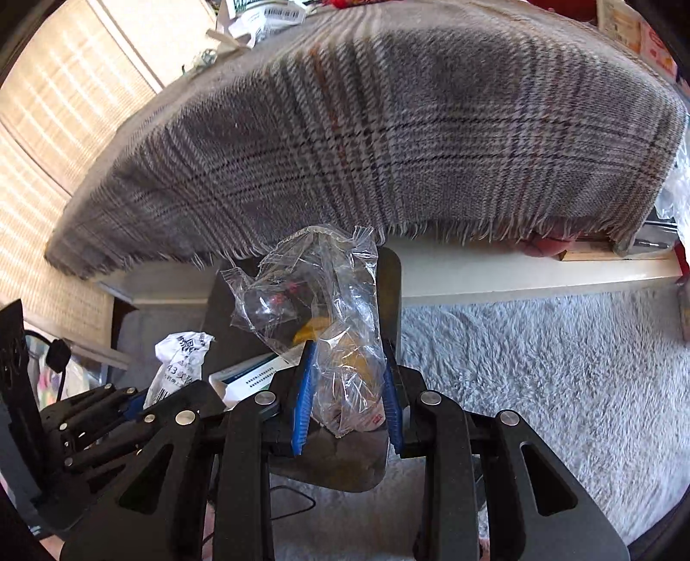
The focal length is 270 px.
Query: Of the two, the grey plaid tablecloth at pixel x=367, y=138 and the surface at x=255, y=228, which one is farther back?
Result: I think the surface at x=255, y=228.
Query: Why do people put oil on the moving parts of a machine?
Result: Oil reduces friction, so the parts move smoothly and wear out more slowly.
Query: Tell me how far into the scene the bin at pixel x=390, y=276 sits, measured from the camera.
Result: 20.6 centimeters, roughly.
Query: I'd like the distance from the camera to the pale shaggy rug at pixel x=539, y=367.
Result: 32.2 centimeters from the camera.
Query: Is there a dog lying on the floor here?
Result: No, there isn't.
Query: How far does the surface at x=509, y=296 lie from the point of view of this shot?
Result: 36.2 centimeters or so.
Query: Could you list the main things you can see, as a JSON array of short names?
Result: ["plaid fringed cloth", "clear plastic bag", "dark bin", "crumpled white wrapper", "shaggy grey carpet", "black gripper with blue pads", "woven panels"]
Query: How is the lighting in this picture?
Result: The scene is fairly evenly lit, with a brighter, warmer patch on the left side.
